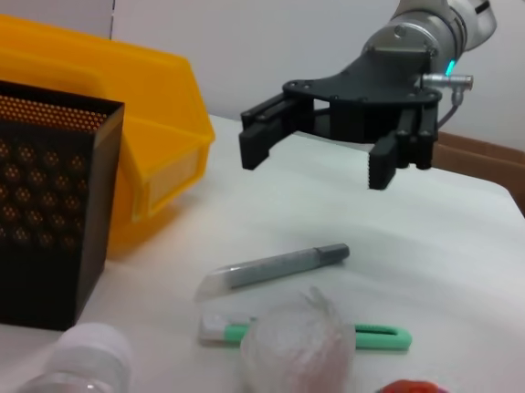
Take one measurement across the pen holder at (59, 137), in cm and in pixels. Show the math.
Physical size ≈ 12.9 cm
Edge pixels: (40, 327), (62, 92)
Apparent size = √((62 - 40)² + (327 - 92)²) = 236 px
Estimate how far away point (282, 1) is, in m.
0.790
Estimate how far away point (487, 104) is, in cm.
265.7
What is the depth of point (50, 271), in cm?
28.0
